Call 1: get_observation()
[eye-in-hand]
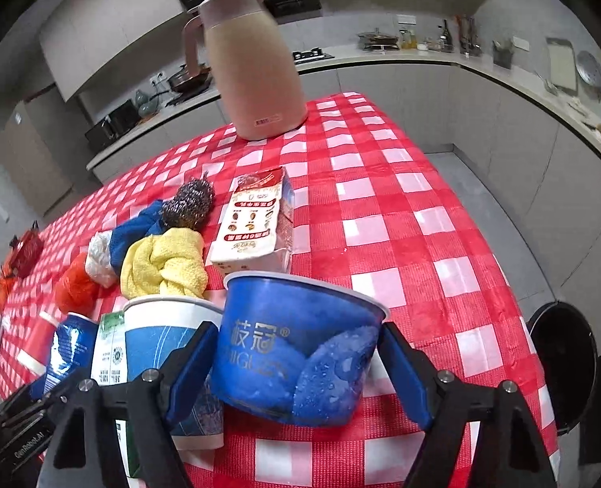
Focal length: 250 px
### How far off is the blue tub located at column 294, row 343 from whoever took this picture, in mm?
That's 80 mm.

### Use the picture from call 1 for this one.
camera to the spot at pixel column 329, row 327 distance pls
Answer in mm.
That's 83 mm.

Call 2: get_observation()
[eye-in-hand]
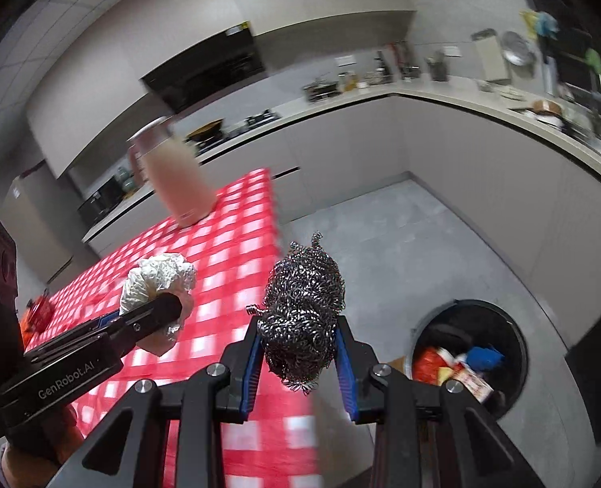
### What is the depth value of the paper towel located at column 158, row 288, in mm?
The depth is 133 mm.

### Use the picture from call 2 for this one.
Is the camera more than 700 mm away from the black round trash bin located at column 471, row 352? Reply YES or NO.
NO.

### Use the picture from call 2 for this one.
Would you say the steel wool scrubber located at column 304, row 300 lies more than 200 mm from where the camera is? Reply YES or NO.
NO.

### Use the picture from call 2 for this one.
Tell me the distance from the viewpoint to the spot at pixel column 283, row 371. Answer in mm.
100 mm, roughly.

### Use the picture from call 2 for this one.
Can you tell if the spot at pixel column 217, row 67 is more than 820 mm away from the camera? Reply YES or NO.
YES.

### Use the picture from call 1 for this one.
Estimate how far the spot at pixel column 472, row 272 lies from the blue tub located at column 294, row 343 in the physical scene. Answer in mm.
Roughly 147 mm.

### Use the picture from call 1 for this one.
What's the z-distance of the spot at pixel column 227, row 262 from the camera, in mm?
Around 166 mm.

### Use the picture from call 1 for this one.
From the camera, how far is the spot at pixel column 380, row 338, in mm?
It's about 106 mm away.

